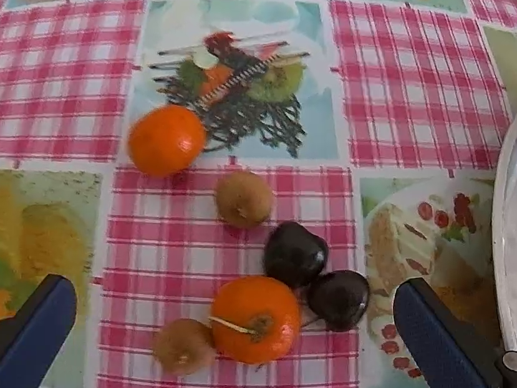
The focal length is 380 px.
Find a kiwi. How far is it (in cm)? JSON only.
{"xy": [244, 198], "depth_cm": 16.4}
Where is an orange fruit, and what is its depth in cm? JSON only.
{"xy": [254, 313], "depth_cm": 13.7}
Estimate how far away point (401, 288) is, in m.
0.101
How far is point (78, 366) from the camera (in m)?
0.154
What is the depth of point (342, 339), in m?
0.160
